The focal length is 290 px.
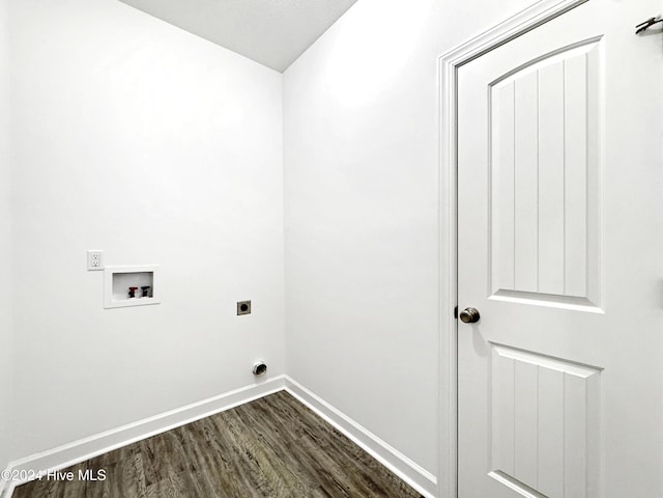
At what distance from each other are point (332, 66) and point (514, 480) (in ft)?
7.84

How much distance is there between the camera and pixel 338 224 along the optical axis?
1940 mm

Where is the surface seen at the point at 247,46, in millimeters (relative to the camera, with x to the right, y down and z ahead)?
(-624, -1497, 2160)

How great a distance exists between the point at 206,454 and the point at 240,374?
624 millimetres

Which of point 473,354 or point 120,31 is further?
point 120,31

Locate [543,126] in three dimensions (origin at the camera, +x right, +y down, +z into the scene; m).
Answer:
(0.76, -0.44, 1.05)

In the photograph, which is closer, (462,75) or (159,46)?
(462,75)

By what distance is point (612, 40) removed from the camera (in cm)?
90

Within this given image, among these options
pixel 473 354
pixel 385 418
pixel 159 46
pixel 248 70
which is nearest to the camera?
pixel 473 354

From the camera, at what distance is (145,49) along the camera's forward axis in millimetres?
1875

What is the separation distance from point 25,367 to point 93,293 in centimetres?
46

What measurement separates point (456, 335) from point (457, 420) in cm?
38

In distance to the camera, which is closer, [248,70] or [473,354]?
[473,354]

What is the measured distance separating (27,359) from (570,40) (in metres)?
2.78

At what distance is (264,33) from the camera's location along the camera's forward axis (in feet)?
6.66

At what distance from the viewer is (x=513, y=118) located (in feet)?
3.68

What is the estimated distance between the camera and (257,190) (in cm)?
236

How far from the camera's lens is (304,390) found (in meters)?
2.26

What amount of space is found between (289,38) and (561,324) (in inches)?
91.8

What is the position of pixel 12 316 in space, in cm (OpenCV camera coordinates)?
(-164, 35, 150)

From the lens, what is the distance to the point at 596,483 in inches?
37.6

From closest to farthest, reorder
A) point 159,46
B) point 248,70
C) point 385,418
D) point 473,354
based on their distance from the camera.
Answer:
point 473,354, point 385,418, point 159,46, point 248,70

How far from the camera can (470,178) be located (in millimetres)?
1239
